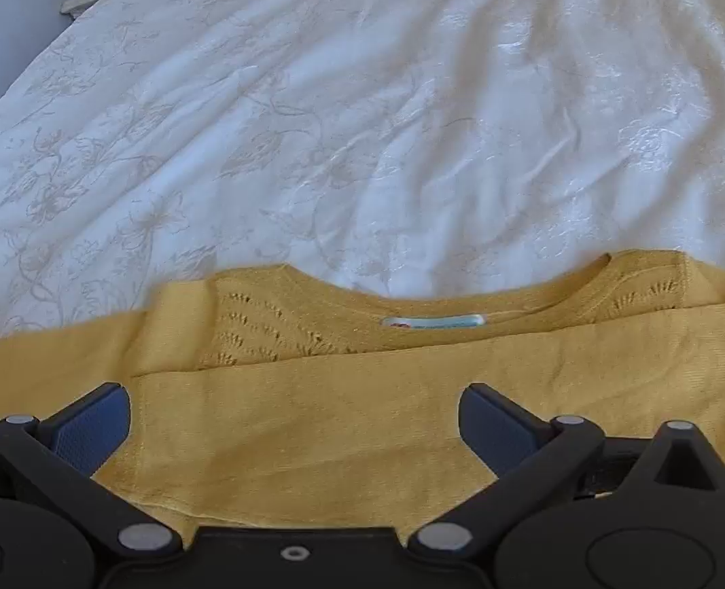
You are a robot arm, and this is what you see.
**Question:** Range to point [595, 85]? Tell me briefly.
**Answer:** From the lens, point [595, 85] is about 36 centimeters away.

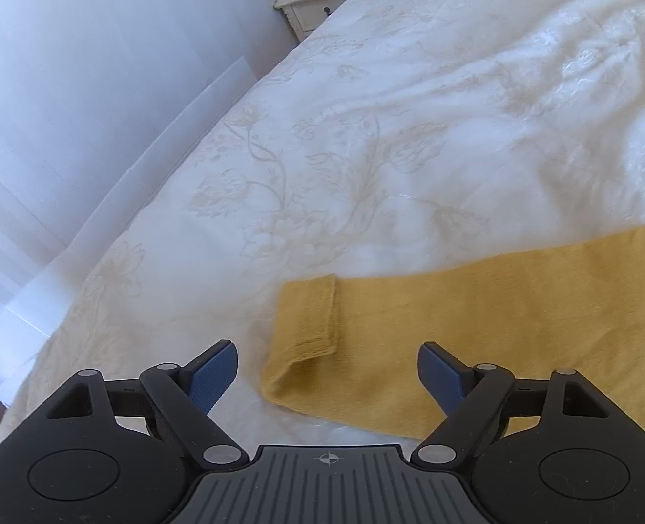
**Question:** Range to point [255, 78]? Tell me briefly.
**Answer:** From the lens, point [255, 78] is about 128 centimeters away.

